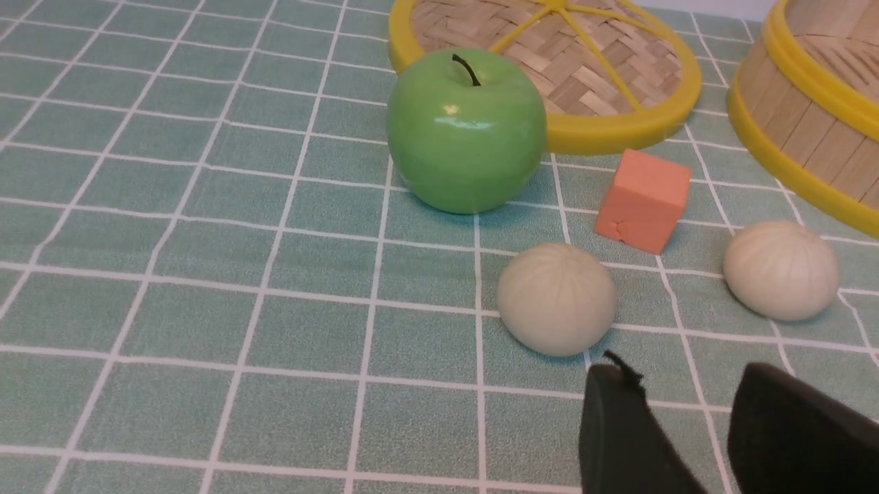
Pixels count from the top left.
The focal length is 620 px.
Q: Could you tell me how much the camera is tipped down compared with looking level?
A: 45°
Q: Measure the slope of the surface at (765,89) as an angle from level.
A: 86°
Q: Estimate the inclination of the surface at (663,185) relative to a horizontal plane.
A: 1°
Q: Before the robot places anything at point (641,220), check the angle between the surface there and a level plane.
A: 89°
